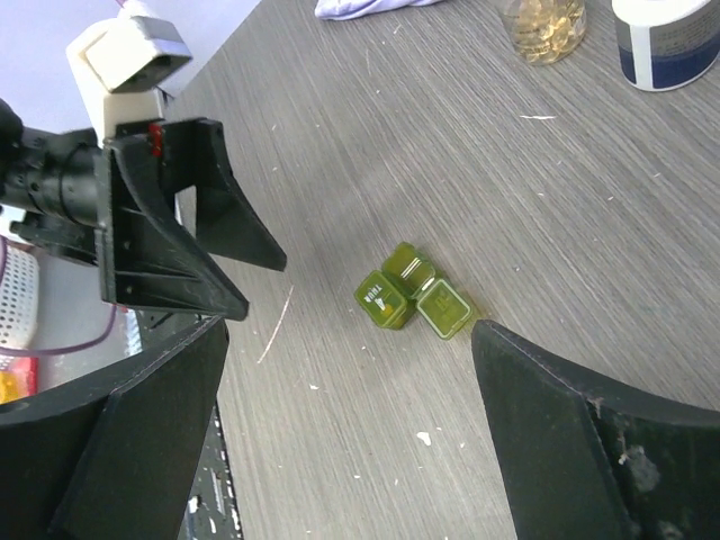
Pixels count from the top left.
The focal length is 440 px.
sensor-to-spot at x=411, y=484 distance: 299 millimeters
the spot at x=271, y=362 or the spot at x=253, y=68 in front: the spot at x=271, y=362
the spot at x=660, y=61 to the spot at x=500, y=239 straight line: 135 millimeters
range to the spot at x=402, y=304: 313 millimeters
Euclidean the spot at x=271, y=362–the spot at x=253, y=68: 378 millimeters
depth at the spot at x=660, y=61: 250 millimeters
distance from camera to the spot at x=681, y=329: 236 millimeters
